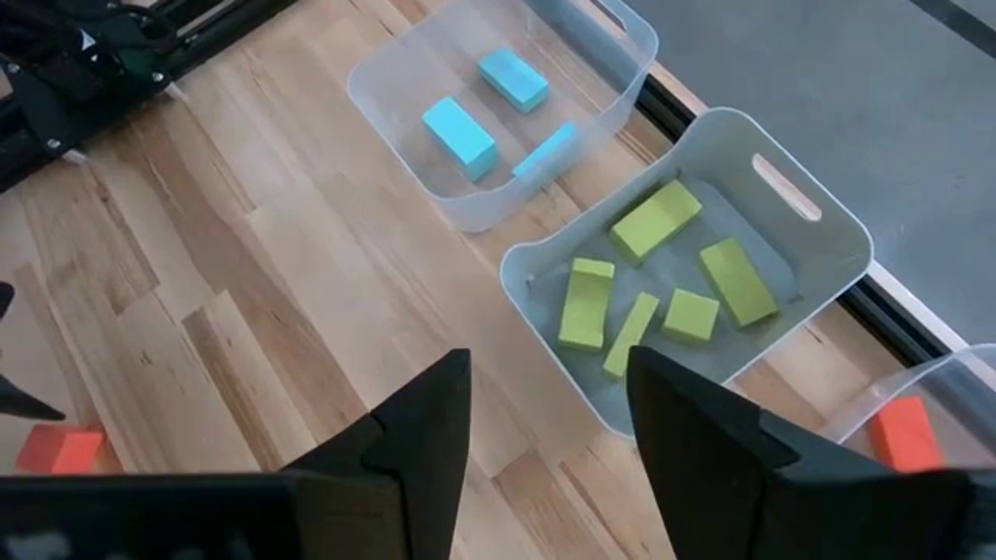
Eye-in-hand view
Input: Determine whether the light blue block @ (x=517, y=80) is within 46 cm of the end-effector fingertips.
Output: yes
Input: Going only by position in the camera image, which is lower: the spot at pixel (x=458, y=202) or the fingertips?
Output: In the camera image, the fingertips appear lower than the spot at pixel (x=458, y=202).
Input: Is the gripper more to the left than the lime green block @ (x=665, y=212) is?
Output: yes
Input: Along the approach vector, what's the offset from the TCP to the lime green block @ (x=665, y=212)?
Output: Roughly 0.262 m ahead of the tips.
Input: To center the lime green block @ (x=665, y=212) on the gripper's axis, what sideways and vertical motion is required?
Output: The gripper should go 0.102 m to the right and 0.025 m down.
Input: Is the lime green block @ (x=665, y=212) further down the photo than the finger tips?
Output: No.
